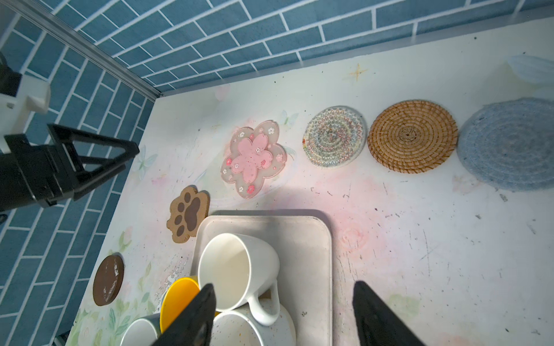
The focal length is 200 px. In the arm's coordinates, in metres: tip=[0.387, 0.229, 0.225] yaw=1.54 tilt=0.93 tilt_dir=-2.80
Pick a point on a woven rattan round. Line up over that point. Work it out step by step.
Woven rattan round: at (412, 136)
Where the gripper would land: (347, 273)
Offset right in the image ≈ 0.113 m
Offset up in the image ≈ 0.171 m
Image right, in the arm's axes = (cos(yaw), sin(yaw)) = (cos(1.54), sin(1.54)) = (0.031, 1.000)
Image up, in the arm's axes = (-sin(yaw), cos(yaw)) = (-1.000, 0.031)
Move = offset right × image right + offset up × image up = 0.113 × (0.031, 1.000) + 0.171 × (-1.000, 0.031) = (-0.167, 0.118) m
Goal = tip + move = (0.387, 0.229) + (-0.167, 0.118) = (0.220, 0.347) m
Distance to move = √((-0.167)² + 0.118²) = 0.204 m
Lined up already (within 0.02 m)? 0.204 ≥ 0.02, so no
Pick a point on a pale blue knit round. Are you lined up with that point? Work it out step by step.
Pale blue knit round: at (509, 146)
Where the gripper would land: (347, 273)
Offset right in the image ≈ 0.203 m
Offset up in the image ≈ 0.131 m
Image right, in the arm's axes = (cos(yaw), sin(yaw)) = (cos(1.54), sin(1.54)) = (0.031, 1.000)
Image up, in the arm's axes = (-sin(yaw), cos(yaw)) = (-1.000, 0.031)
Move = offset right × image right + offset up × image up = 0.203 × (0.031, 1.000) + 0.131 × (-1.000, 0.031) = (-0.125, 0.207) m
Goal = tip + move = (0.387, 0.229) + (-0.125, 0.207) = (0.262, 0.436) m
Distance to move = √((-0.125)² + 0.207²) = 0.242 m
Lined up (within 0.02 m)? 0.242 ≥ 0.02, so no
